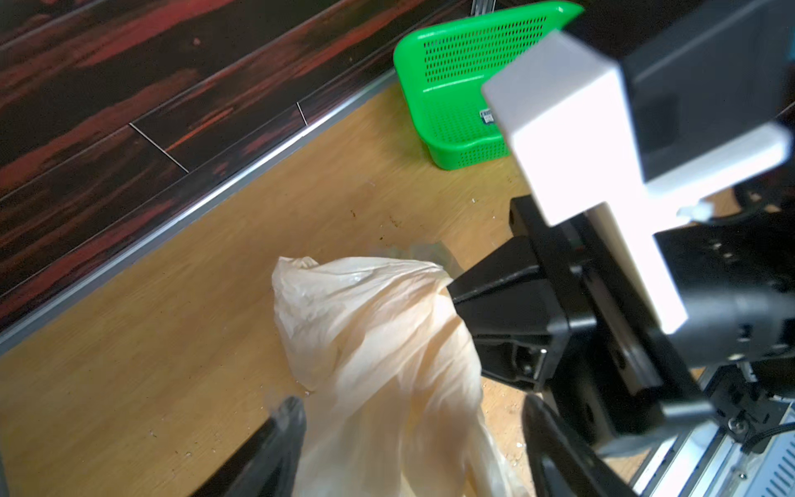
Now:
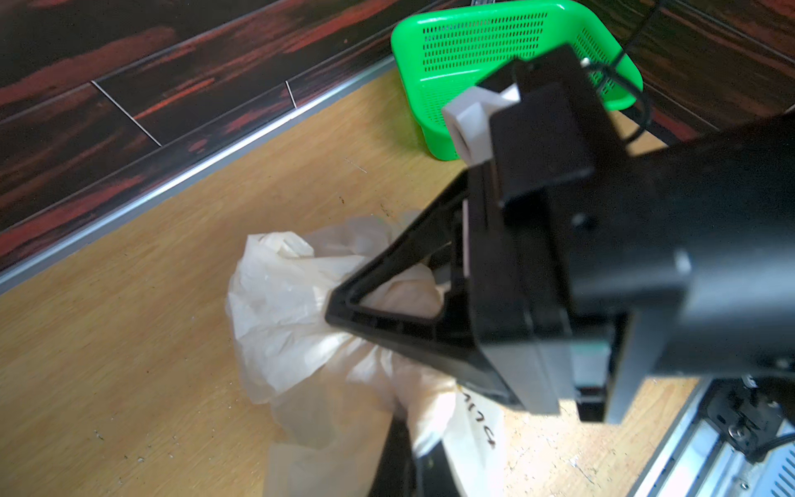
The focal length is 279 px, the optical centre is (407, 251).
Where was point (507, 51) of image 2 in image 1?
[508, 56]
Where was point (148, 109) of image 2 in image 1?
[177, 141]
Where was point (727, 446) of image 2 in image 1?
[727, 439]
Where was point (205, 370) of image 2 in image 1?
[239, 375]
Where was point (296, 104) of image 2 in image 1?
[307, 122]
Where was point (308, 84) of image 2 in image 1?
[317, 103]
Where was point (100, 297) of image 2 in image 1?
[145, 312]
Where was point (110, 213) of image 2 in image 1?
[147, 235]
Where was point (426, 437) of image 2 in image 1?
moved
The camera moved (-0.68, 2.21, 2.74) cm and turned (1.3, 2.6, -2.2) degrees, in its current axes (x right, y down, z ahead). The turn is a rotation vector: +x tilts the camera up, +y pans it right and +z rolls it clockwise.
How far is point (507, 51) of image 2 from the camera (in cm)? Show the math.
Same point in image 1: (508, 56)
Lens distortion: small, but non-square pixels can throw off triangulation
Estimated depth ≈ 54.8 cm
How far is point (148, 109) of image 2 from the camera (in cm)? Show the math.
Same point in image 1: (177, 141)
Lens distortion: small, but non-square pixels can throw off triangulation
Estimated depth ≈ 37.9 cm
